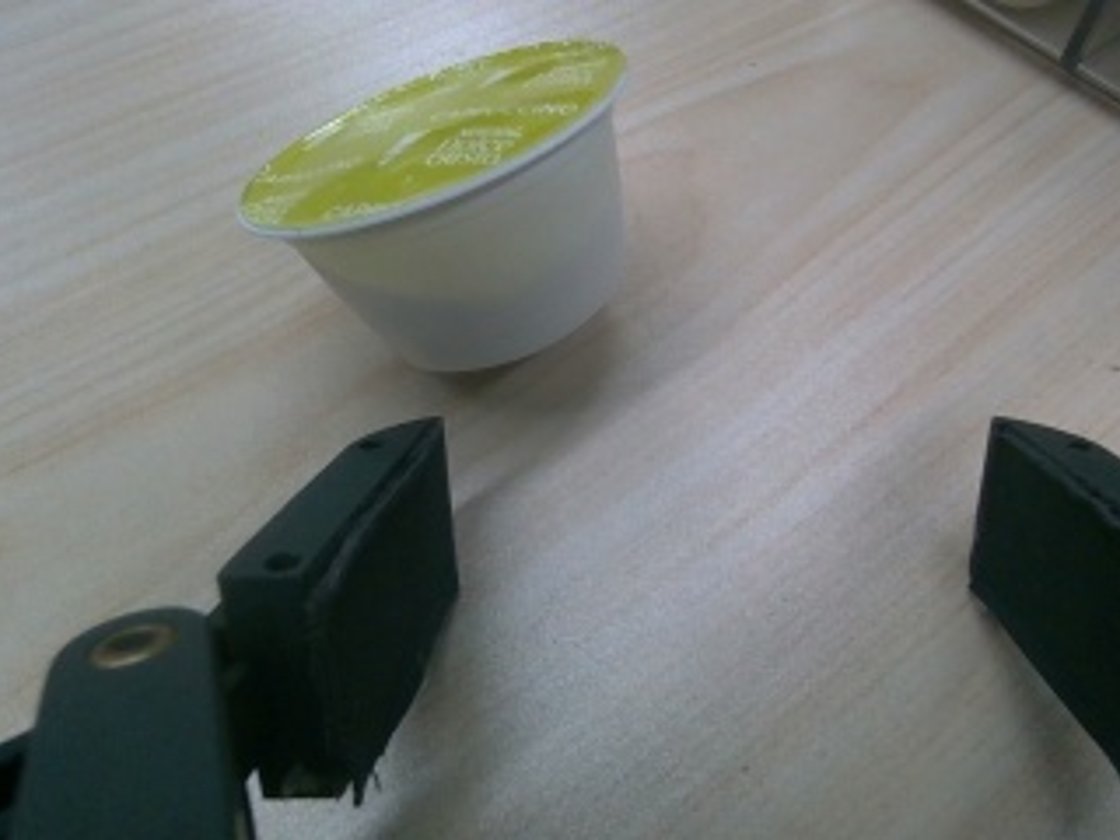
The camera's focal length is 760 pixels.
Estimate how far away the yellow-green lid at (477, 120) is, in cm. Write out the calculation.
Actual size ≈ 5.3 cm
Edges: (239, 215), (623, 62)
Apparent size = √((623 − 239)² + (215 − 62)²) = 413 px
Depth = focal length × actual size / apparent size = 760 × 5.3 / 413 = 9.8 cm
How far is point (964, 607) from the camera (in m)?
0.106
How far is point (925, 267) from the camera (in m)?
0.136
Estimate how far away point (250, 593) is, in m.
0.061
